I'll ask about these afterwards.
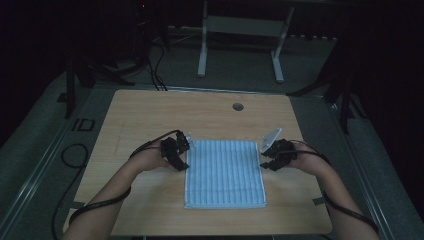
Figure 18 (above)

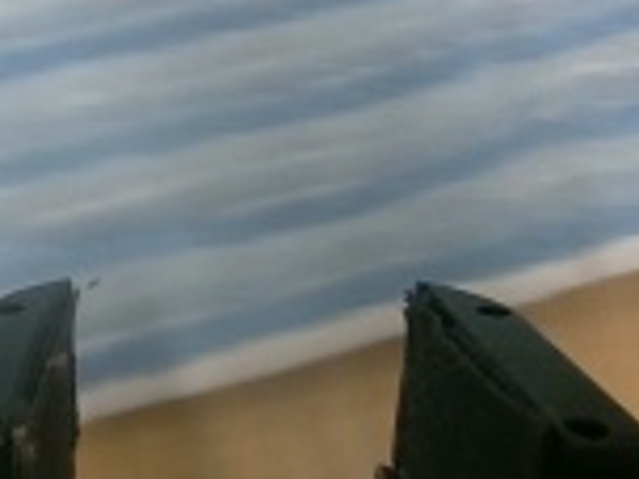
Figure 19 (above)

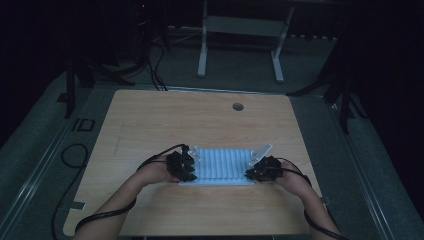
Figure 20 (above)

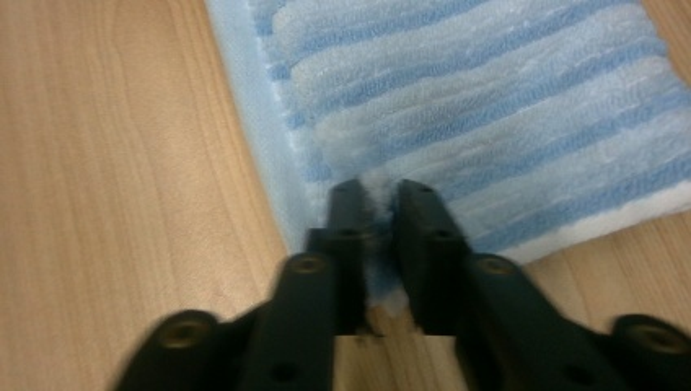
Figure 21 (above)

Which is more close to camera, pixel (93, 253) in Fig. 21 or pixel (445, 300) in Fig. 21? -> pixel (445, 300) in Fig. 21
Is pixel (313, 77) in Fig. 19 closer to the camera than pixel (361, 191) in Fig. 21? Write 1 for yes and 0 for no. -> 0
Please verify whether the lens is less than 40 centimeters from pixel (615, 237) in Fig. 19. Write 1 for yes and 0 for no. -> 1
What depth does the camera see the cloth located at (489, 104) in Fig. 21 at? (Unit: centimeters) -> 10.7 centimeters
